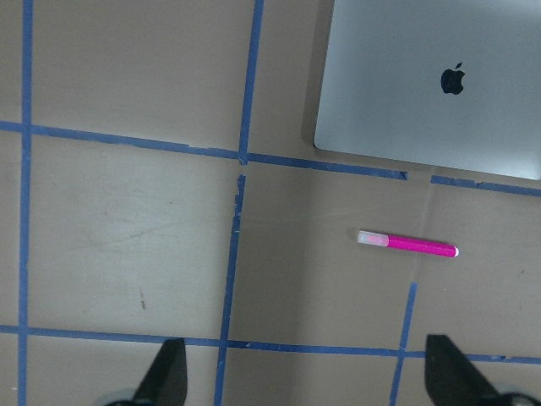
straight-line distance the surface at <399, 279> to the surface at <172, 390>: 43.7 centimetres.
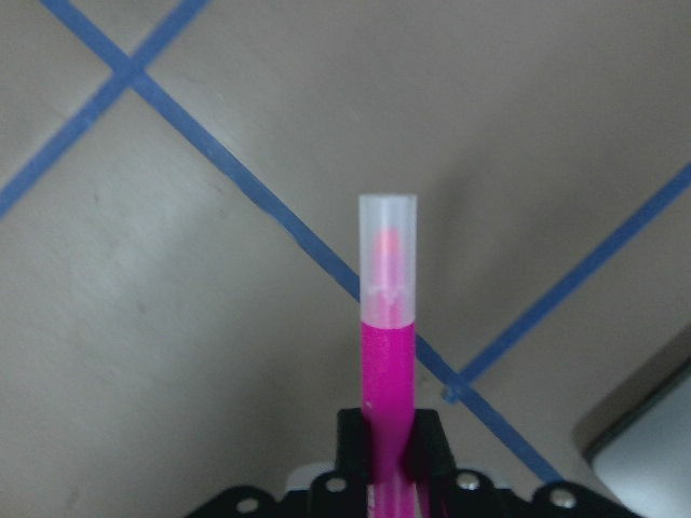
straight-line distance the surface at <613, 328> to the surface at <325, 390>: 16.0 centimetres.
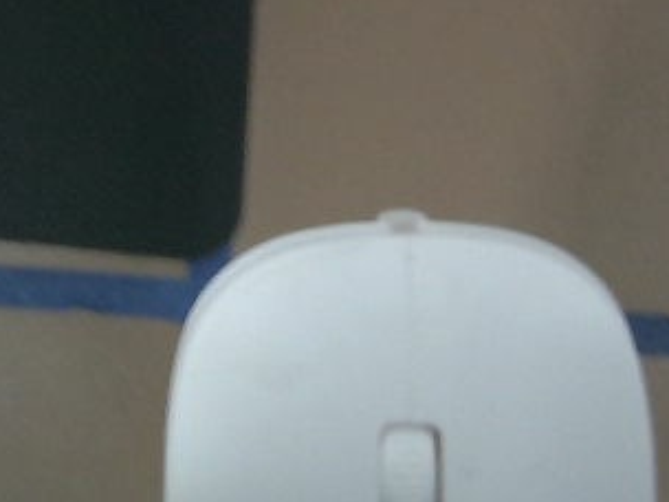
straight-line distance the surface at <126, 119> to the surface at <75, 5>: 2.5 centimetres.
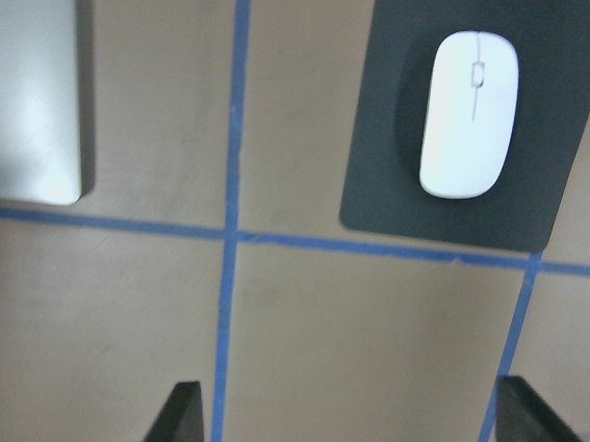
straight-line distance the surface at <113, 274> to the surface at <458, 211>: 26.8 centimetres.
